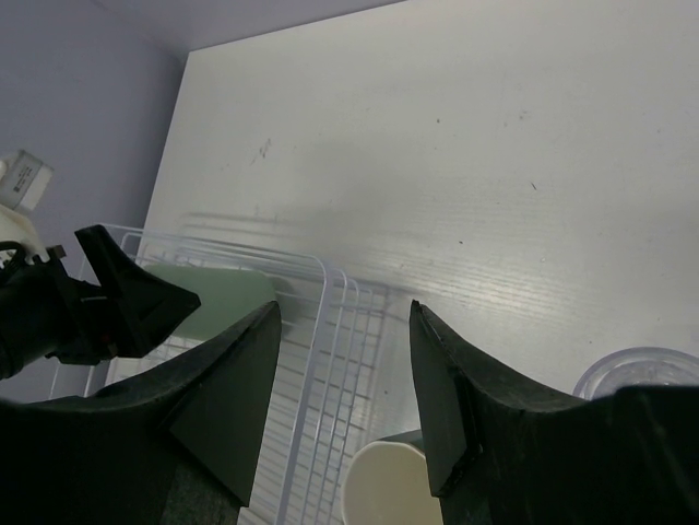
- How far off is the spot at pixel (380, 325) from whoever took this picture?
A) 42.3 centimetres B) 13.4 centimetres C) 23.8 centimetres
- A) 42.3 centimetres
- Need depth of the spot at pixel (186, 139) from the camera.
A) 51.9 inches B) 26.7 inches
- B) 26.7 inches
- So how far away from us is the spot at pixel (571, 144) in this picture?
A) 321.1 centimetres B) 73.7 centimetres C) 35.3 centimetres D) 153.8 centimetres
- C) 35.3 centimetres
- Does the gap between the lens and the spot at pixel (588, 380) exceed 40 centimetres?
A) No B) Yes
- A) No
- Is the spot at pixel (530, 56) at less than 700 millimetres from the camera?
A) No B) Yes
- B) Yes
